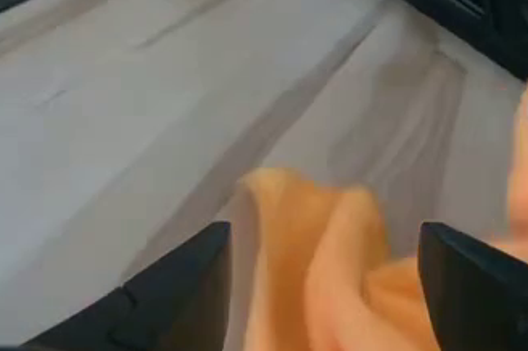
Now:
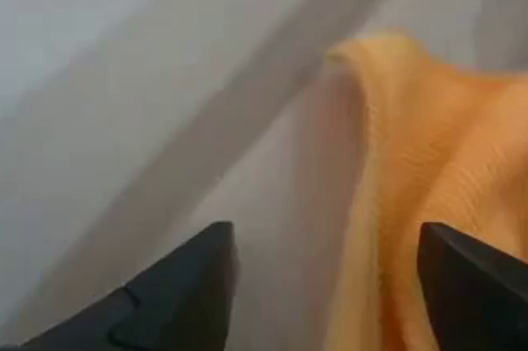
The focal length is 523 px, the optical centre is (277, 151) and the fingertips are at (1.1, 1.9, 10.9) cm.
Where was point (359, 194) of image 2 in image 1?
[258, 269]
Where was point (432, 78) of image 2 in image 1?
[299, 190]
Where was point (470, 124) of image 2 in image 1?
[325, 218]
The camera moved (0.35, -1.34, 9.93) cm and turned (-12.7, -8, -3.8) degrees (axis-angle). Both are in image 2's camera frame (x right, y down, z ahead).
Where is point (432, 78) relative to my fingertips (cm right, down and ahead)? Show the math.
In image 1: (299, 190)
Lens distortion: small
Corrected for the turn = (299, 190) rotated by (12.7, 8, 3.8) degrees = (375, 77)
Shift in x = 375 - 432 = -57 px
Pixels from centre = 375 - 277 = 98 px
Depth = (focal length * move right - pixels from centre * move ahead) / shift = (523 * 0.35 - 98 * 9.93) / (-57) = (183.05 - 973.14) / (-57) = -790.09 / (-57) = 13.9 cm
Right of the camera = (x - centre x) * depth / focal length = (432 - 277) * 13.9 / 523 = 4.1 cm
Down from the camera = (y - centre y) * depth / focal length = (78 - 151) * 13.9 / 523 = -1.9 cm
Offset = (right, down, depth) - fingertips = (4.1, -1.9, 13.9) - (1.1, 1.9, 10.9) = (3.0, -3.8, 3.0) cm
Between the fingers? no
